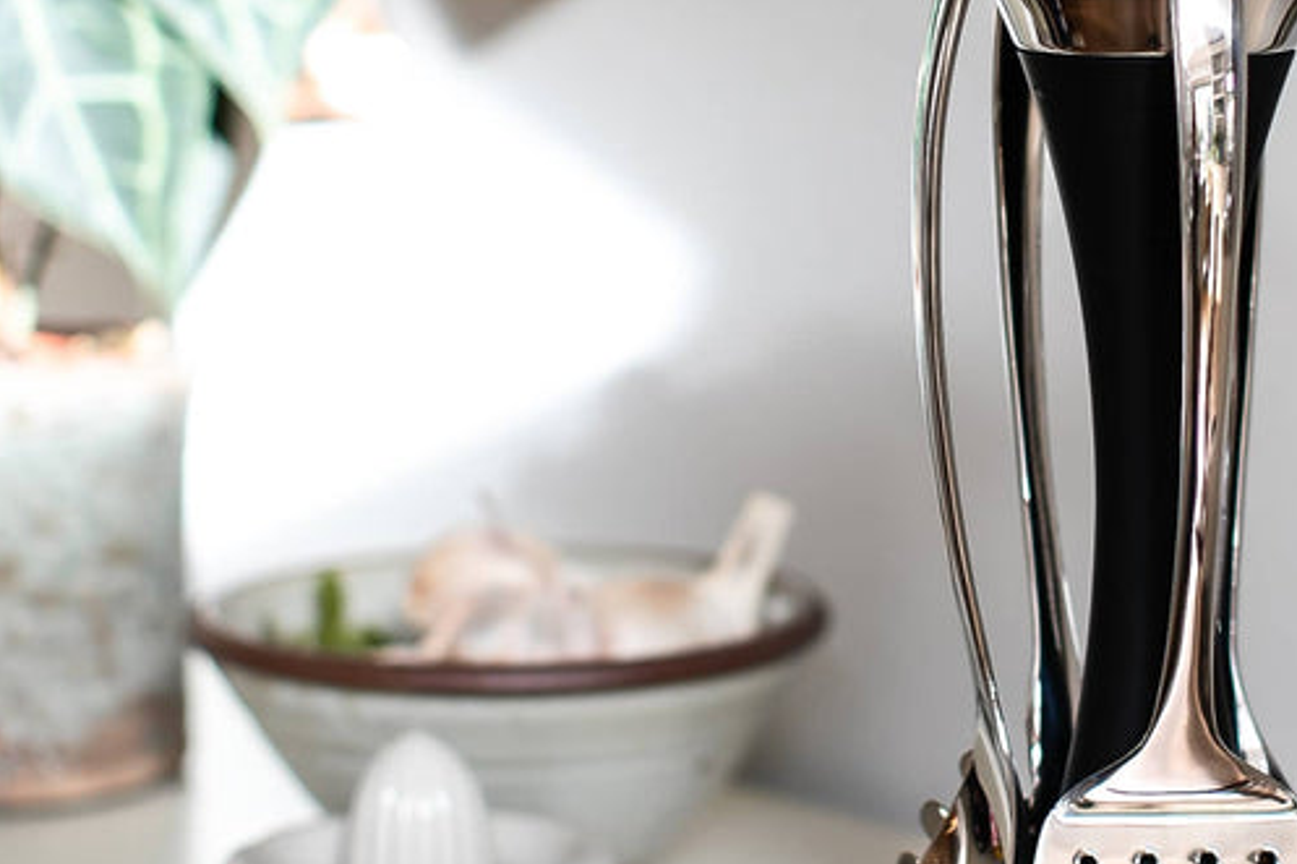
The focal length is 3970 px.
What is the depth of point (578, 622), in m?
1.324
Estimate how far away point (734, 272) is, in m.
1.529
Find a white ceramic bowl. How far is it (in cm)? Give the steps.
Pixel: (512, 711)
Opposite edges: (194, 638), (763, 721)
Apparent span = sqrt((763 - 194)^2 + (721 - 638)^2) = 575 px
Physical span ≈ 18.6 cm
Distance from the camera = focal length * physical span / apparent span = 3970 * 18.6 / 575 = 128.4 cm
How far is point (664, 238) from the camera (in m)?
1.569
